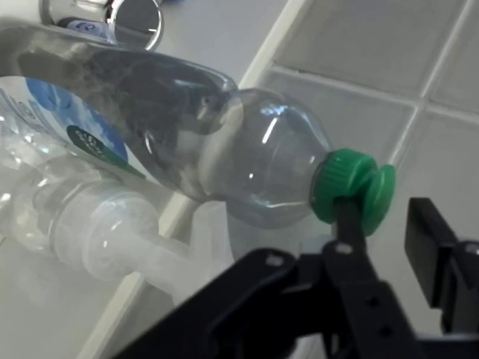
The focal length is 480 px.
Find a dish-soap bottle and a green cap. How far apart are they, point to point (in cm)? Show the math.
Dish-soap bottle: at (157, 113), depth ~ 17.9 cm
Green cap: at (339, 177), depth ~ 16.3 cm
Offset in the image plane ~ 7.1 cm
Depth offset = 17.9 - 16.3 = 1.6 cm
Distance = sqrt(offset in the image plane**2 + depth offset**2) = sqrt(7.1**2 + 1.6**2) = 7.3 cm
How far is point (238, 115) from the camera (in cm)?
17.0
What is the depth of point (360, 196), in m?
0.164
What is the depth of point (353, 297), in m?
0.098
